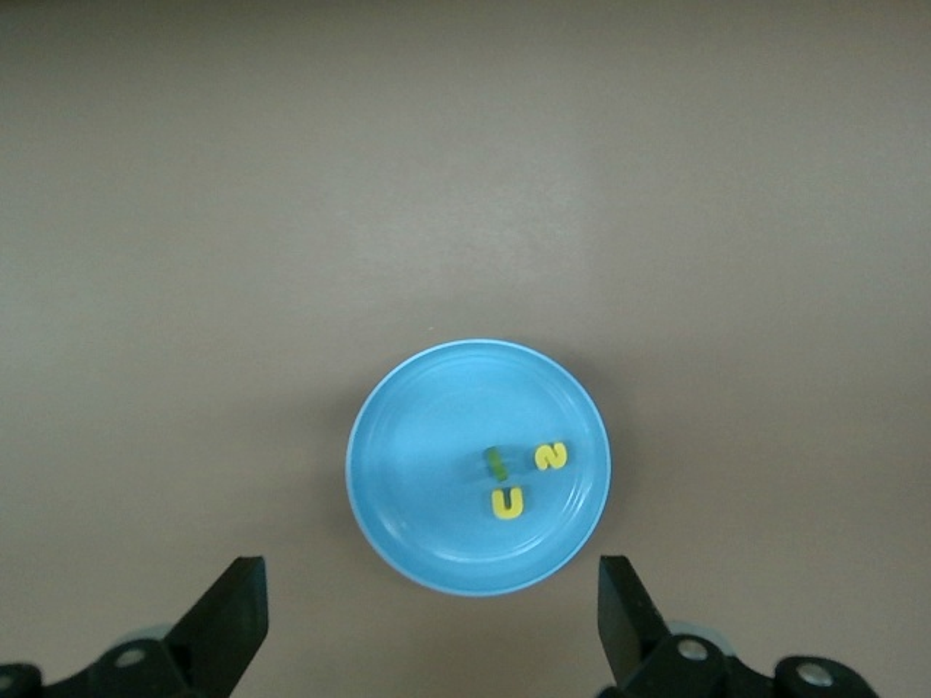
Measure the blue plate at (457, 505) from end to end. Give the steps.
Physical size ≈ 19.6 cm
Endpoints: (346, 468), (610, 468)
Apparent size = 610 − 346 = 264 px
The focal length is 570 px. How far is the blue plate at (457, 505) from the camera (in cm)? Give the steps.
Depth = focal length × physical size ÷ apparent size = 570 × 19.6 ÷ 264 = 42.3 cm
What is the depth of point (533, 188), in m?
0.42
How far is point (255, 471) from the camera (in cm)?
44.1
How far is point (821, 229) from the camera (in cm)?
43.1
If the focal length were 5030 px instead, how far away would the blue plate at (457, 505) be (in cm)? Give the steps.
Depth = focal length × physical size ÷ apparent size = 5030 × 19.6 ÷ 264 = 373.4 cm
